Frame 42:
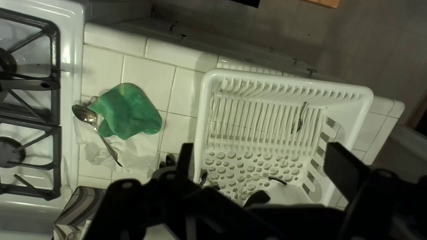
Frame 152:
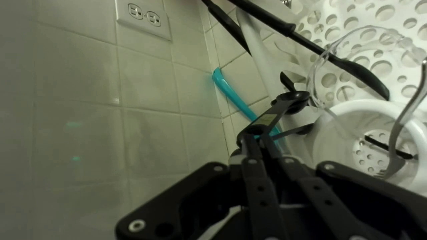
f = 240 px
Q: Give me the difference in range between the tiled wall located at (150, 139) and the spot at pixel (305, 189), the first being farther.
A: 29.8 cm
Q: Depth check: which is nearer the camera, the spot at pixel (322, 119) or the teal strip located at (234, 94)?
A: the spot at pixel (322, 119)
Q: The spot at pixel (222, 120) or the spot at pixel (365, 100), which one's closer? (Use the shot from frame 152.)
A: the spot at pixel (365, 100)
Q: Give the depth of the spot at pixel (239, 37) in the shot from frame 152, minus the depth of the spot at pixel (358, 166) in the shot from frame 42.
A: 24.1 cm
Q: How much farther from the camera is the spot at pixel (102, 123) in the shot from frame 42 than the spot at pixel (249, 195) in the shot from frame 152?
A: 47.3 cm
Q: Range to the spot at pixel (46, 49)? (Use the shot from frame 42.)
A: 51.8 cm
